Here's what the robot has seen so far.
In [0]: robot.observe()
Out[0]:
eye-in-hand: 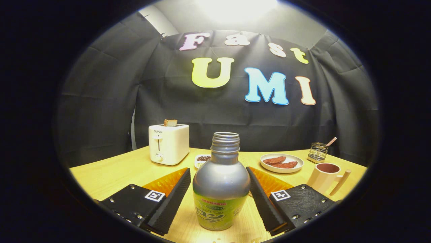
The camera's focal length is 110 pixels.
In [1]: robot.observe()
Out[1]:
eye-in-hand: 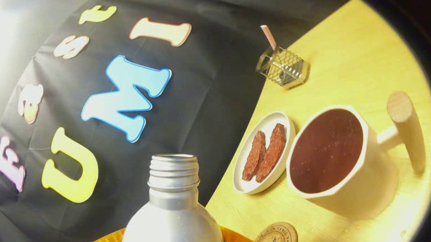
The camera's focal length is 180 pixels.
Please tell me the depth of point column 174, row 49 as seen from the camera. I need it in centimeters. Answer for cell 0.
~70.7 cm.

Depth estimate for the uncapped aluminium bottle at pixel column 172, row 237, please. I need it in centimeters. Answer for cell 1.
~7.4 cm.

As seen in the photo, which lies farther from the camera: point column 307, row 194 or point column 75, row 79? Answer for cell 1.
Point column 75, row 79.

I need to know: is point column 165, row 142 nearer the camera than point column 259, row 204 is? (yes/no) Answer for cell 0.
No.

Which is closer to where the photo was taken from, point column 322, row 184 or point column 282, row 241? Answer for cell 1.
Point column 322, row 184.

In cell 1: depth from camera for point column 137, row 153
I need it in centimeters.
~60.0 cm.

